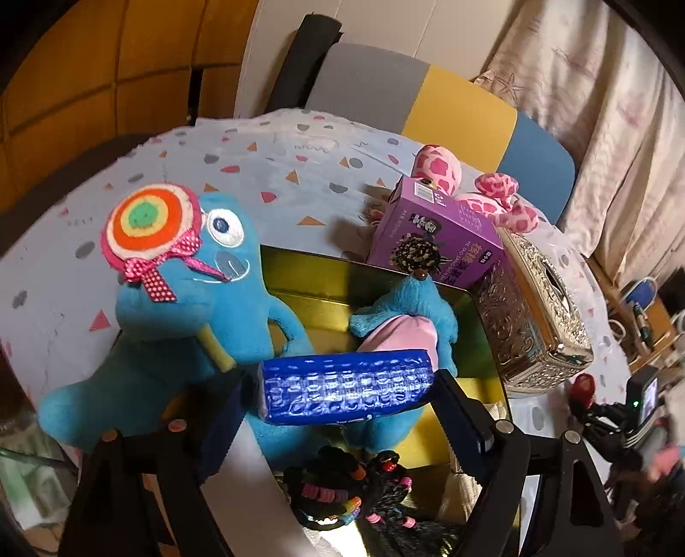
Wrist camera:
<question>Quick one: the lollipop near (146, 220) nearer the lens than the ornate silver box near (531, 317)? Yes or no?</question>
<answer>Yes.</answer>
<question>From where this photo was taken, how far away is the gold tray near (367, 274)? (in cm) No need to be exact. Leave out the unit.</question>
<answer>23</answer>
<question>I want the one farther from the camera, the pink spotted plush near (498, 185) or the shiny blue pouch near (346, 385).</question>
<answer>pink spotted plush</answer>
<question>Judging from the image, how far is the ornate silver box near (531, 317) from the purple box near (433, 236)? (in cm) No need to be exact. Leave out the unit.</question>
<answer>12</answer>
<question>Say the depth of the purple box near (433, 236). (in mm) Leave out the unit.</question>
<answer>234</answer>
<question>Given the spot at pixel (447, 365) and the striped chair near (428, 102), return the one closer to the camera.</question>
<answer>spot at pixel (447, 365)</answer>
